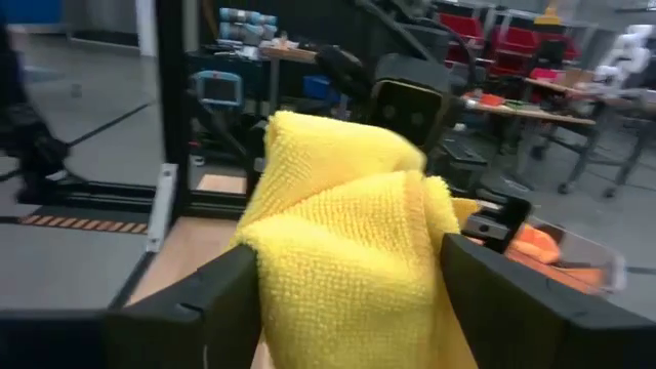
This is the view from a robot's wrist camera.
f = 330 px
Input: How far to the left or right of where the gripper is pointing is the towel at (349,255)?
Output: Left by 0.5 centimeters
